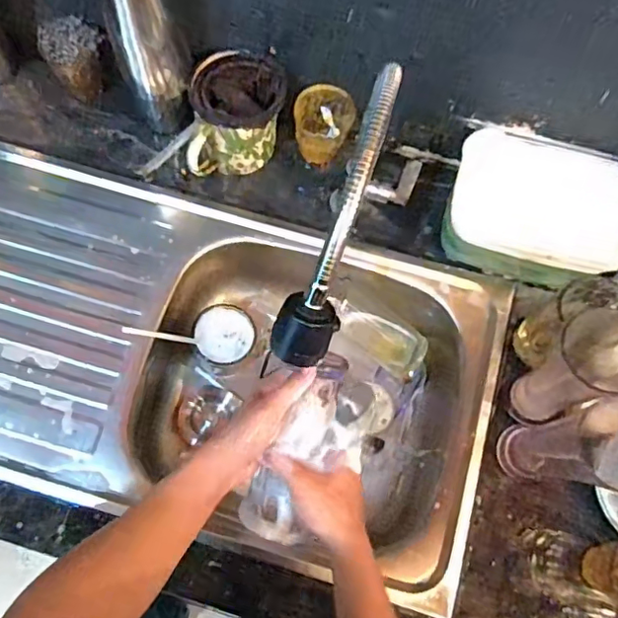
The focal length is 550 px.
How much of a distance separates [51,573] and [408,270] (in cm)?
53.5

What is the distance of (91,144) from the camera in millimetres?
741

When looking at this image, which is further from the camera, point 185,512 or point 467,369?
point 467,369

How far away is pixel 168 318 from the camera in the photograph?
2.440 ft

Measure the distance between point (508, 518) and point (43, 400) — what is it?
1.776 feet

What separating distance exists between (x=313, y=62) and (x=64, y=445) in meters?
0.527

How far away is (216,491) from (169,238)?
351 mm

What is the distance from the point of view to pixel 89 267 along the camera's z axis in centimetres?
67.5

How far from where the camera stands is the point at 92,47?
2.238 ft

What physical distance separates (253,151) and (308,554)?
0.480 m

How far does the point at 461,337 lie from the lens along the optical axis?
2.262 feet

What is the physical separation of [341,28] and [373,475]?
0.535m

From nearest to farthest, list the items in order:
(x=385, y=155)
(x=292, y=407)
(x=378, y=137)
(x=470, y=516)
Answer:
(x=378, y=137) < (x=292, y=407) < (x=470, y=516) < (x=385, y=155)

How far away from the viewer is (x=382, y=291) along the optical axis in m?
0.747

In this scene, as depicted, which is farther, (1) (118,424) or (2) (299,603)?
(2) (299,603)

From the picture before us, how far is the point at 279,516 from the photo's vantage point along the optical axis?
489 millimetres

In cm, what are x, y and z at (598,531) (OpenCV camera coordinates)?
(31.3, 24.4, 60.7)

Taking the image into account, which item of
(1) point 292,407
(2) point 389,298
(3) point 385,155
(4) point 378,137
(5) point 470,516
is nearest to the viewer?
(4) point 378,137

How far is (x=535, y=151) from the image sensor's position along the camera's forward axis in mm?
688

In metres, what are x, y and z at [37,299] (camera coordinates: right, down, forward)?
(-0.337, -0.011, 0.657)

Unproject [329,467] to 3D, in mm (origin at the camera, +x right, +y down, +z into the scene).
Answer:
(18, 148, 501)

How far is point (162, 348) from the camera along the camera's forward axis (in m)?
0.710

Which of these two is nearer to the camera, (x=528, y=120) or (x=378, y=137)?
(x=378, y=137)
